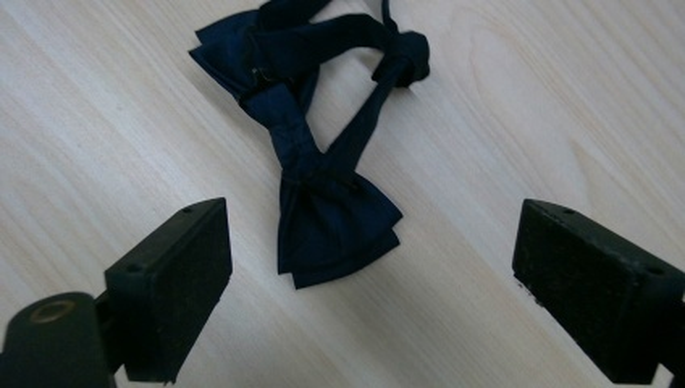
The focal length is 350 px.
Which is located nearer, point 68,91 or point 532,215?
point 532,215

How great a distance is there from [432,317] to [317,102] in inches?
4.29

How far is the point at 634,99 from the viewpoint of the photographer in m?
0.167

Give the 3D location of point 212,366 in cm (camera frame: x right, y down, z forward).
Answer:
(-5.5, 7.3, 14.9)

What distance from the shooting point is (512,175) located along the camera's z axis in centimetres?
16.2

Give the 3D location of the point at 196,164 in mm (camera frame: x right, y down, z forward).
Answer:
(-62, -13, 150)

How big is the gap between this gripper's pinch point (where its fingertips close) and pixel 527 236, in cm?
4.5

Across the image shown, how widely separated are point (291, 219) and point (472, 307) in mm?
92

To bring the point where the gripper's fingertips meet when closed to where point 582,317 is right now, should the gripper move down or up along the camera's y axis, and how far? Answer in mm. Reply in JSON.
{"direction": "down", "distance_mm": 18}

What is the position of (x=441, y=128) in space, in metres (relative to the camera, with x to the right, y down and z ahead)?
(0.046, -0.030, 0.159)

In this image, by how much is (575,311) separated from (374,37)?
0.407 feet

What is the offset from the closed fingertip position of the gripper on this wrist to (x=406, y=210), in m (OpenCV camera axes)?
(0.020, -0.001, 0.045)

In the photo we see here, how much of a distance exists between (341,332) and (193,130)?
109 mm

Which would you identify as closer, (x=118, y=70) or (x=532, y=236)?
(x=532, y=236)

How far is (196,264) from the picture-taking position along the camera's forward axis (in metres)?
0.077

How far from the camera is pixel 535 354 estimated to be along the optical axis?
162 mm

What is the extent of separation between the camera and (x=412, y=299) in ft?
0.516

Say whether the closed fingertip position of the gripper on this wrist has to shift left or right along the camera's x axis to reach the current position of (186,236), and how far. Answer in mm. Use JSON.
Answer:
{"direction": "left", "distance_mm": 42}

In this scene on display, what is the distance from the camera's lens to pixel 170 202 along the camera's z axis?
14.9cm

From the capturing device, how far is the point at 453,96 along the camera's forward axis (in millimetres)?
160

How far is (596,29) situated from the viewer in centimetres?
16.6

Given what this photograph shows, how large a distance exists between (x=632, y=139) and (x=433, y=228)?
0.107 m

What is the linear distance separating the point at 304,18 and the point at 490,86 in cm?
8.9

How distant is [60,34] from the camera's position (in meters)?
0.146
